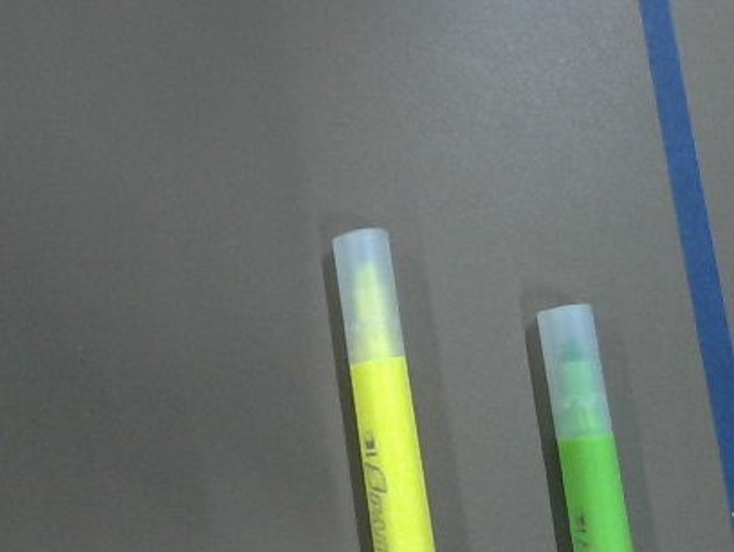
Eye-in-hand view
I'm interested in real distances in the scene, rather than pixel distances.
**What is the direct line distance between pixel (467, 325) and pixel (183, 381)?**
7.9 cm

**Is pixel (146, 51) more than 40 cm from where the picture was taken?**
no

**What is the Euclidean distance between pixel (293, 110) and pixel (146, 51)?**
4.5 cm

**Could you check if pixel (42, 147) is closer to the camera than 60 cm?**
yes

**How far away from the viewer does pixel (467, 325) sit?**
23.5 cm

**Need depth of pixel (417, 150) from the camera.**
24.4 cm

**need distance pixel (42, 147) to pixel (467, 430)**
14.1 cm

